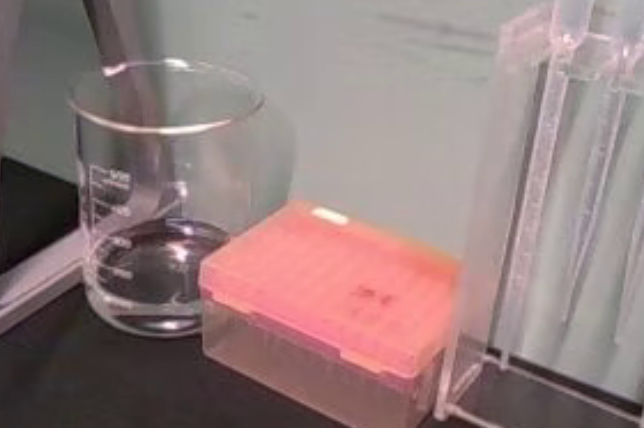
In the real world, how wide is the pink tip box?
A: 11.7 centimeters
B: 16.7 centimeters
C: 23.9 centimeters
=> A: 11.7 centimeters
